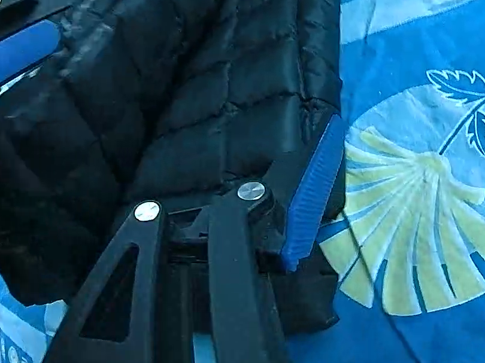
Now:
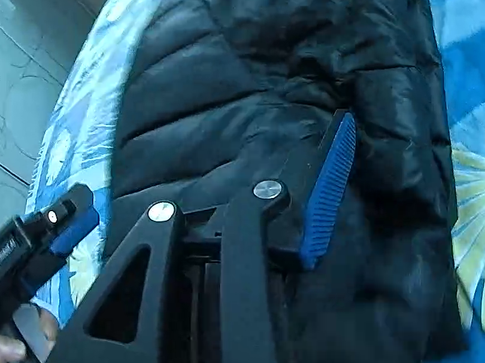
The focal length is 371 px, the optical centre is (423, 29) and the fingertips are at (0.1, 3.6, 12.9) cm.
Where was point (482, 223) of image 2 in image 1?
[389, 207]
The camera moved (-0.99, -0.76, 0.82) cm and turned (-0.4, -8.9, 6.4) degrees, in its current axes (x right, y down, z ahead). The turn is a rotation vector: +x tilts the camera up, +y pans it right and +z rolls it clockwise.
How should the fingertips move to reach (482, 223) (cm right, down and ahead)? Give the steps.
Same point in image 1: (389, 207)
Lens distortion: too large to triangulate
Estimated depth ≈ 15.7 cm
Right of the camera ≈ 2.8 cm
Down from the camera ≈ 9.3 cm
From the fingertips = (right, down, depth) − fingertips = (2.8, 9.3, 15.7) − (0.1, 3.6, 12.9) = (2.7, 5.7, 2.8) cm
Between the fingers? no
